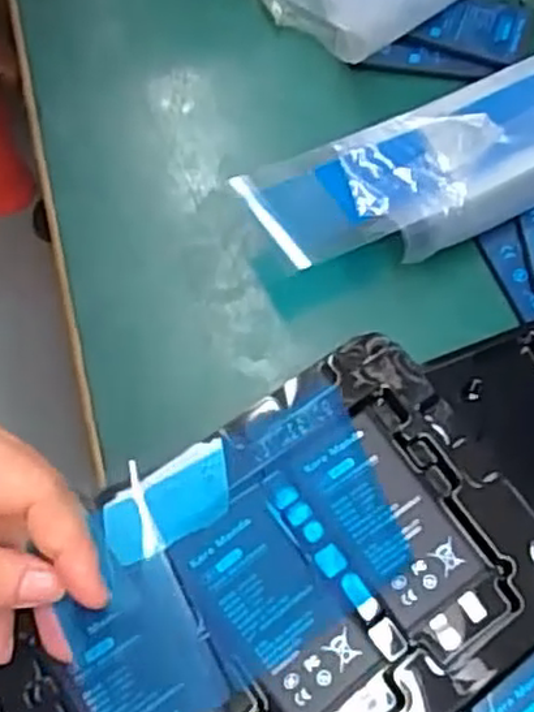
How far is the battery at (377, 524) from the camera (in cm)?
34.8
